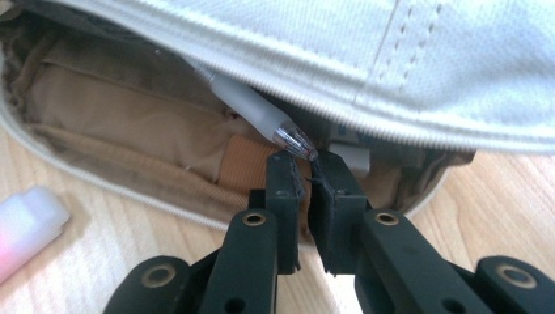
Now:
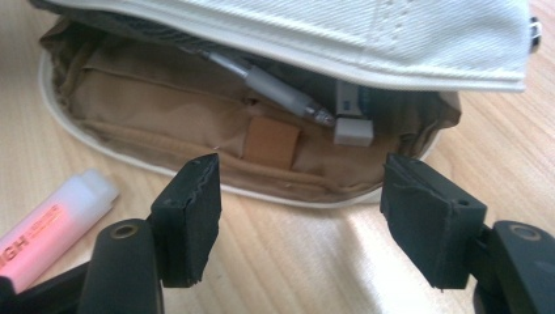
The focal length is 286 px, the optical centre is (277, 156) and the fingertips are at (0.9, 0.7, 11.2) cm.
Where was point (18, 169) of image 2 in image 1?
out of view
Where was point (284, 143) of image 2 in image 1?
[265, 169]
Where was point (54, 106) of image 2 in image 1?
[0, 107]
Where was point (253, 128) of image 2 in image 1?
[231, 148]
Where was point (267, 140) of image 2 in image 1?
[246, 164]
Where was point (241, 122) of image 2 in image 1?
[219, 139]
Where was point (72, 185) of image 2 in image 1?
[12, 205]
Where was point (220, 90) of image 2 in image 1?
[198, 100]
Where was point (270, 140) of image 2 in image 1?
[249, 165]
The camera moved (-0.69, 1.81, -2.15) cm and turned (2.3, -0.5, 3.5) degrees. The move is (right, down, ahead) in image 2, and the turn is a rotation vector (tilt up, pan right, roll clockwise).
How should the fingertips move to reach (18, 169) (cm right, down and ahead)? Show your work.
In image 1: out of view, so can't triangulate
Estimated depth ≈ 16.0 cm
Right of the camera = (x - centre x) × depth / focal length = (18 - 277) × 16.0 / 286 = -14.5 cm
Down from the camera = (y - centre y) × depth / focal length = (169 - 156) × 16.0 / 286 = 0.7 cm
From the fingertips = (right, down, depth) - fingertips = (-14.5, 0.7, 16.0) - (0.9, 0.7, 11.2) = (-15.4, 0.0, 4.8) cm
Between the fingers? no
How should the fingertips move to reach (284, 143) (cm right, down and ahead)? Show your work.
In image 1: (265, 169)
Lens distortion: small
Without the rotation = (265, 169) rotated by (-2.3, 0.5, -3.5) degrees = (269, 181)
Parallax in y = 181 - 143 = 38 px
Pixels from centre = 181 - 156 = 25 px
Depth = (focal length × move down - pixels from centre × move ahead) / parallax = (286 × 1.81 - 25 × (-2.15)) / 38 = (517.66 - (-53.75)) / 38 = 571.41 / 38 = 15.0 cm
Right of the camera = (x - centre x) × depth / focal length = (284 - 277) × 15.0 / 286 = 0.4 cm
Down from the camera = (y - centre y) × depth / focal length = (143 - 156) × 15.0 / 286 = -0.7 cm
From the fingertips = (right, down, depth) - fingertips = (0.4, -0.7, 15.0) - (0.9, 0.7, 11.2) = (-0.5, -1.4, 3.8) cm
Between the fingers? no
